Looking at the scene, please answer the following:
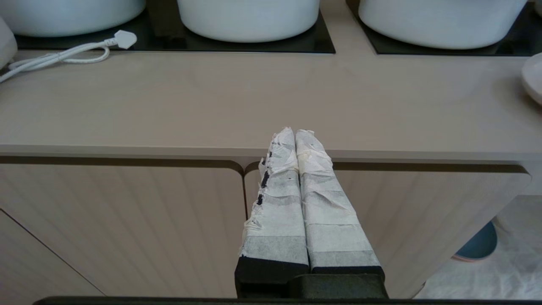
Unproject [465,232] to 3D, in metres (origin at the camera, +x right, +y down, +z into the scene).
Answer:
(0.334, 0.132, 0.473)

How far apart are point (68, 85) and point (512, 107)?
2.271ft

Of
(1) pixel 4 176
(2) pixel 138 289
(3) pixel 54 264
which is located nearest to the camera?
(1) pixel 4 176

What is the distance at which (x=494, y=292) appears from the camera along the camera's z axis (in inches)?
27.82

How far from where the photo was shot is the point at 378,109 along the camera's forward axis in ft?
1.327

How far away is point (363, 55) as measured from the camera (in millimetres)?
530

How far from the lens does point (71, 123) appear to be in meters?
0.369

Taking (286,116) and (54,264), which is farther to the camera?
(54,264)

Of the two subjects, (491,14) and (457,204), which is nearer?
(457,204)

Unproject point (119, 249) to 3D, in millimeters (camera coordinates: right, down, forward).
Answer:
(-294, 180, 525)

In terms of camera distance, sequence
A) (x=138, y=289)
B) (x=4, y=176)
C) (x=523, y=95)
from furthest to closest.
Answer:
1. (x=138, y=289)
2. (x=523, y=95)
3. (x=4, y=176)

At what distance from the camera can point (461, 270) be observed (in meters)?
0.672

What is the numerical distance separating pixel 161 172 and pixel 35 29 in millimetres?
449

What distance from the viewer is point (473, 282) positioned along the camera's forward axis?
682 mm

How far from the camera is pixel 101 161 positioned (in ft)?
1.188

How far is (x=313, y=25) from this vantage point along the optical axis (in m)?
0.609

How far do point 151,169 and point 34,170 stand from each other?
0.164 m

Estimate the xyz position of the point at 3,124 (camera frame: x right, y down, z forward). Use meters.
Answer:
(-0.362, -0.042, 0.368)

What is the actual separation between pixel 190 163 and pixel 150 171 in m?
0.057

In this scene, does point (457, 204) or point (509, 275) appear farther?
point (509, 275)

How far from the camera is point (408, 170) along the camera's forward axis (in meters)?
0.362

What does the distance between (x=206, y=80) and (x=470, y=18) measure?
1.576 ft

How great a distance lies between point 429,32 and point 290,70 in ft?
0.925
